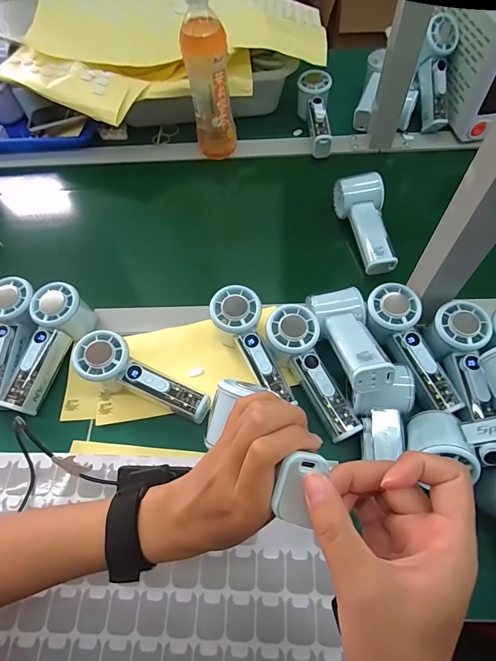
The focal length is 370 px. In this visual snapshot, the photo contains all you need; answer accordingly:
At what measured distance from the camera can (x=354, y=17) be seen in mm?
1913

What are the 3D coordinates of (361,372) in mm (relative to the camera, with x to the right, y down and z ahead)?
(105, 40, 338)

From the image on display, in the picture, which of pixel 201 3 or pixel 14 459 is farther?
pixel 201 3

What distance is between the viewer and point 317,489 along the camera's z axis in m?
0.193

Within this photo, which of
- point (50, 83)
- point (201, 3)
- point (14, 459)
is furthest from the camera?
point (50, 83)

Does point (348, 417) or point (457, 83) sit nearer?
point (348, 417)

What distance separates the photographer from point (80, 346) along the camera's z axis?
39.8 centimetres

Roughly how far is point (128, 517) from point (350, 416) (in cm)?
23.4

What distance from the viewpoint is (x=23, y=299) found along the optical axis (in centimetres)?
44.4

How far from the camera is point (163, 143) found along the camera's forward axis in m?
0.671

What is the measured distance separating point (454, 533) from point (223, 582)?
0.803ft

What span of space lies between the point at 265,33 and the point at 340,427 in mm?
604

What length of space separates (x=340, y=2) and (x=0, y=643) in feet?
8.240

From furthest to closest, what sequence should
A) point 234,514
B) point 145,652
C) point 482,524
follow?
point 482,524 > point 145,652 > point 234,514

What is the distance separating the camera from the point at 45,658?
31.0 cm

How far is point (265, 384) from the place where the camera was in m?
0.398

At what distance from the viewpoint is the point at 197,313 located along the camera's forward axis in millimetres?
499

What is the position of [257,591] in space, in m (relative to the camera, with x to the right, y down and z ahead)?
(0.009, 0.240, 0.329)

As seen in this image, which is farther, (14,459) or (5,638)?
(14,459)

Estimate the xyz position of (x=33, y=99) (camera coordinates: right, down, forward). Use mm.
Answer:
(-391, -419, 690)

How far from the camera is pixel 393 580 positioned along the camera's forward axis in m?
0.164

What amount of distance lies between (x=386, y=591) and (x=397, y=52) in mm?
623

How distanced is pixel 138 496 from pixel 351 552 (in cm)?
16.6
